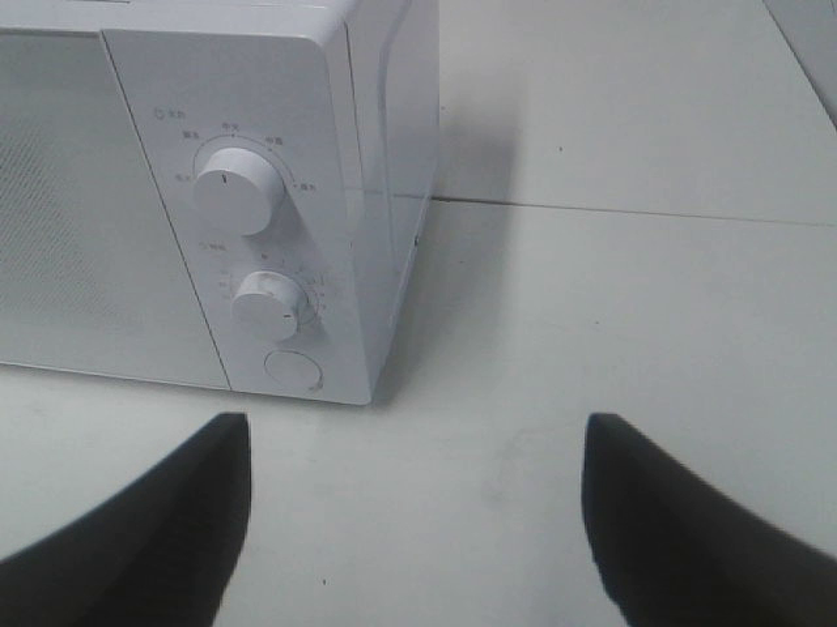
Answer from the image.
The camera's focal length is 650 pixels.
grip width for the round button at pixel x=239, y=190: 1.3 in
distance from the timer knob at pixel x=268, y=303 to the microwave at pixel x=219, y=162: 3.1 in
width (the timer knob at pixel x=268, y=303): 1.3 in
